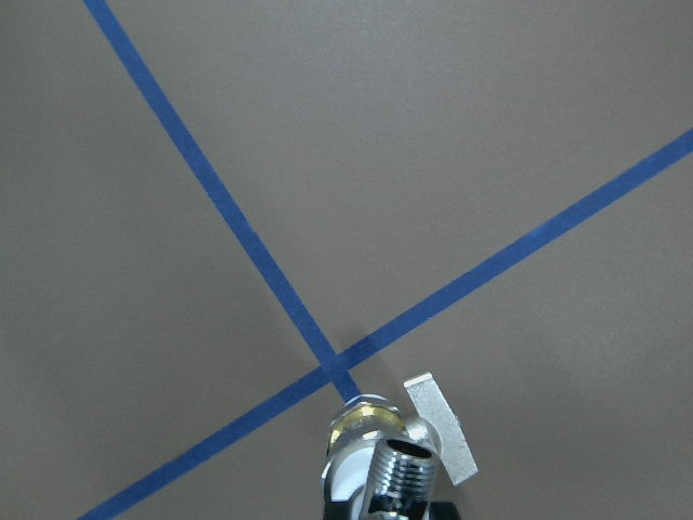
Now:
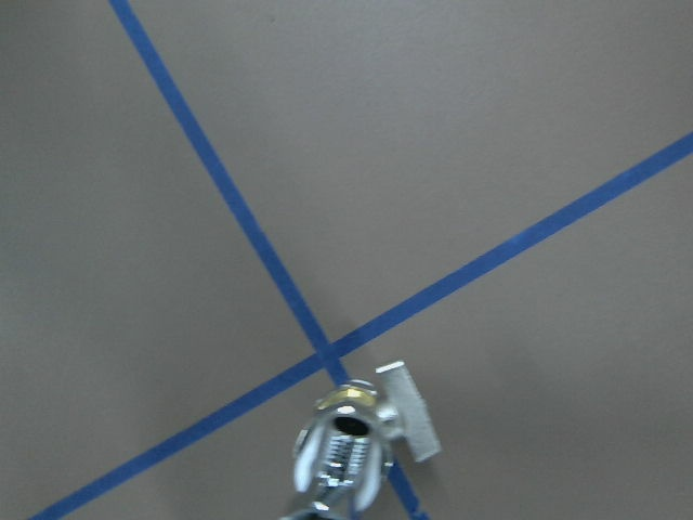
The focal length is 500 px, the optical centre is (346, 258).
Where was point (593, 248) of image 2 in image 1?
[619, 239]
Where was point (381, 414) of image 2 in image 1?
[412, 434]
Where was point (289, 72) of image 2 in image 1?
[281, 51]
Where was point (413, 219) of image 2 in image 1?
[424, 213]
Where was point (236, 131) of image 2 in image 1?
[222, 119]
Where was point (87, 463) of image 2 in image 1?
[58, 505]
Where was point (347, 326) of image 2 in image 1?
[355, 334]
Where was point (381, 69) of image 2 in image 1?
[384, 48]
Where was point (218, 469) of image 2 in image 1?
[213, 503]
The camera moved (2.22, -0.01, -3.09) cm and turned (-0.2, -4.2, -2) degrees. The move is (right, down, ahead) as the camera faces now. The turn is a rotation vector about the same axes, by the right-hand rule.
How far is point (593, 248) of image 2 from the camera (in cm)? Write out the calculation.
Same point in image 1: (619, 239)
Lens distortion: small
With the camera's turn undone = (619, 239) rotated by (0.2, 4.2, 2) degrees = (669, 247)
Disparity in x = 669 - 593 = 76 px
Pixels from centre = 669 - 346 = 323 px
Depth = (focal length * move right - pixels from centre * move ahead) / disparity = (500 * 2.22 - 323 * (-3.09)) / 76 = (1110 - (-998.07)) / 76 = 2108.07 / 76 = 27.7 cm
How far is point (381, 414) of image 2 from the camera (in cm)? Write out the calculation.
Same point in image 1: (412, 434)
Lens distortion: small
With the camera's turn undone = (412, 434) rotated by (0.2, 4.2, 2) degrees = (443, 437)
Disparity in x = 443 - 381 = 62 px
Pixels from centre = 443 - 346 = 97 px
Depth = (focal length * move right - pixels from centre * move ahead) / disparity = (500 * 2.22 - 97 * (-3.09)) / 62 = (1110 - (-299.73)) / 62 = 1409.73 / 62 = 22.7 cm
